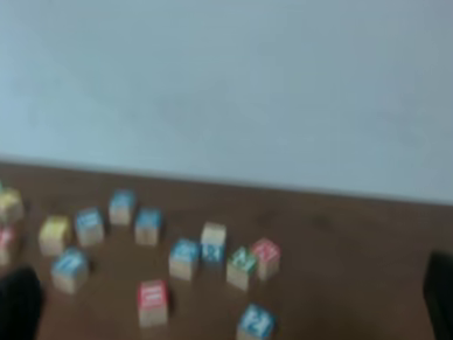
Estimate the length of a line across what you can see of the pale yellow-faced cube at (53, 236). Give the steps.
Physical size ≈ 4.0 cm
Opposite edges: (39, 236), (71, 236)
Apparent size = 71 - 39 = 32 px
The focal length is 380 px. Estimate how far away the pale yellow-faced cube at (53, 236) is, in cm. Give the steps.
Depth = focal length · physical size / apparent size = 380 · 4.0 / 32 = 47.5 cm
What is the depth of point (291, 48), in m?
0.548
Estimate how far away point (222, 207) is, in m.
0.609
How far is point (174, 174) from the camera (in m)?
0.679
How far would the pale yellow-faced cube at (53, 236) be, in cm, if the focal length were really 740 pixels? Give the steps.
Depth = focal length · physical size / apparent size = 740 · 4.0 / 32 = 92.5 cm
